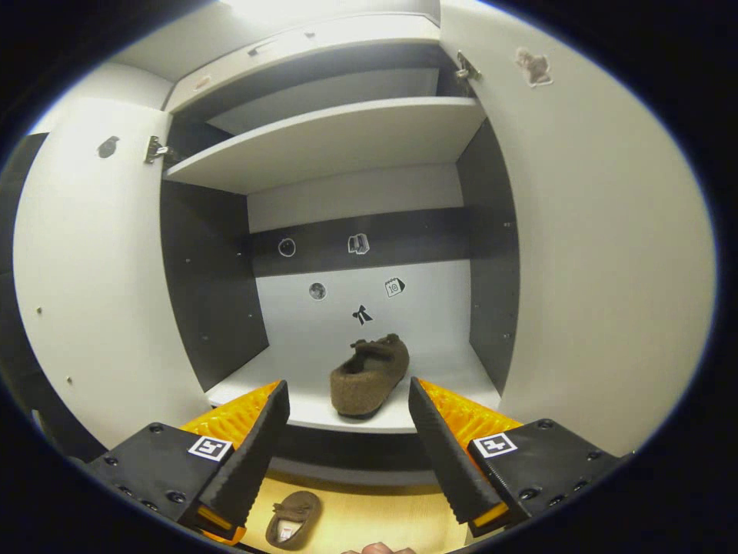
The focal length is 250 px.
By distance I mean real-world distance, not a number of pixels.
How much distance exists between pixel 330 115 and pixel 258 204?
1.238ft

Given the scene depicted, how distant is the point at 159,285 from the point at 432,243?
51.3 centimetres

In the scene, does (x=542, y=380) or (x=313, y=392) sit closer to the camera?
(x=542, y=380)

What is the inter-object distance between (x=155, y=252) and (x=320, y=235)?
0.35 m

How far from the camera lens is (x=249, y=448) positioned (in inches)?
2.54

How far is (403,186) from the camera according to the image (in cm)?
49.9

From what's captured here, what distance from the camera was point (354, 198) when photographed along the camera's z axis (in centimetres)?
51.5

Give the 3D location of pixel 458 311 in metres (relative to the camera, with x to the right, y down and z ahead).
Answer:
(0.197, 0.083, 0.508)

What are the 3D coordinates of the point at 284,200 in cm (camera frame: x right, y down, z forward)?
(-19.8, -20.8, 53.3)

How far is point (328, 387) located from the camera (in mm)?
366

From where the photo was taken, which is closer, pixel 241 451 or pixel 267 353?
pixel 241 451

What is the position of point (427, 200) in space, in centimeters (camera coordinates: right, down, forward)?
(12.9, -18.6, 49.6)

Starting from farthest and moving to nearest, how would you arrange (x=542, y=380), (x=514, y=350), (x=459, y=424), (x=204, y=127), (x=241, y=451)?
(x=204, y=127)
(x=514, y=350)
(x=542, y=380)
(x=459, y=424)
(x=241, y=451)

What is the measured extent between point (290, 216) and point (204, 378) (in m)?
0.43

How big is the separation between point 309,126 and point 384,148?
161 mm

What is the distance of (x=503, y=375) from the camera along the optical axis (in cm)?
28.0

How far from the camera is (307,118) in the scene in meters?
0.24

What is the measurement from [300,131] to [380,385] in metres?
0.41

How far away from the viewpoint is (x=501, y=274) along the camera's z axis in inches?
12.31

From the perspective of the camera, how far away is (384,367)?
331mm

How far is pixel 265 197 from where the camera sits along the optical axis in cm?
53.7

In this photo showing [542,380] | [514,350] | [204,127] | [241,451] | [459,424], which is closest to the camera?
[241,451]

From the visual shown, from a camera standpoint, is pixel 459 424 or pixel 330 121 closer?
pixel 459 424
